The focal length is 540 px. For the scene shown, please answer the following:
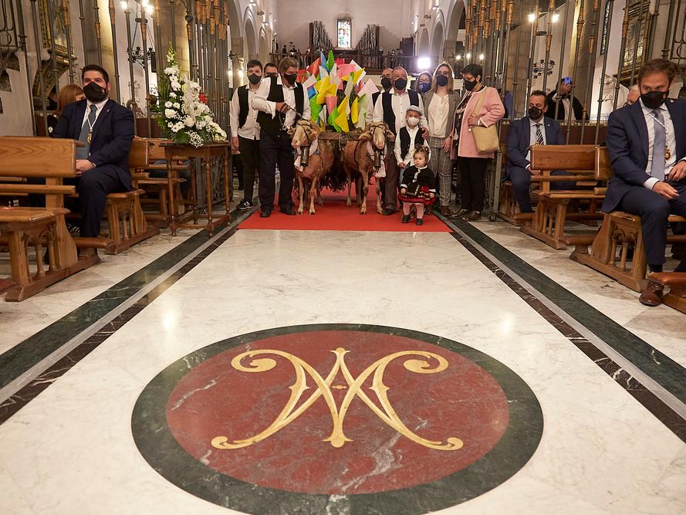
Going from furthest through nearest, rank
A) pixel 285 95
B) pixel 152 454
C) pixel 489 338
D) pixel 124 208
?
pixel 285 95 > pixel 124 208 > pixel 489 338 > pixel 152 454

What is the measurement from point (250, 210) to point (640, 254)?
14.7 ft

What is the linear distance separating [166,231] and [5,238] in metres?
1.60

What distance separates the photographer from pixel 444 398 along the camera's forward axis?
197 cm

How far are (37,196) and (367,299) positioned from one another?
119 inches

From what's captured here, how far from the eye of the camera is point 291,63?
19.3 ft

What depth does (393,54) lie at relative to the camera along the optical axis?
24.3 m

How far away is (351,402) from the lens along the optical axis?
192 centimetres

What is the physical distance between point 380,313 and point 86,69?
326 cm

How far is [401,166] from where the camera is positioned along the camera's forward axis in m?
5.77

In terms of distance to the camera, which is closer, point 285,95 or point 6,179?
point 6,179

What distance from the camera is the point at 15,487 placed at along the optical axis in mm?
1456

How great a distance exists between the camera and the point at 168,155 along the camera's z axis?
487 centimetres

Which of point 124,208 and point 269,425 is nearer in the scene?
point 269,425

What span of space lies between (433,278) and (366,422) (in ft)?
6.48

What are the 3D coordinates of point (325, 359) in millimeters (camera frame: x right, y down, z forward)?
(-75, 432, 2280)

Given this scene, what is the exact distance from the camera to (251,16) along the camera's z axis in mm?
18661

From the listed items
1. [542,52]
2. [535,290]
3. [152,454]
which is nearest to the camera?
[152,454]

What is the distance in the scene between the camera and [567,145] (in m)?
4.92

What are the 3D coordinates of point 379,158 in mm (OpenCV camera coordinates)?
(410, -1115, 6058)

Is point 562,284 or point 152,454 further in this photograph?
point 562,284

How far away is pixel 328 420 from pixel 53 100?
7562 millimetres

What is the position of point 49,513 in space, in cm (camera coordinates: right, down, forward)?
(-74, 65, 136)
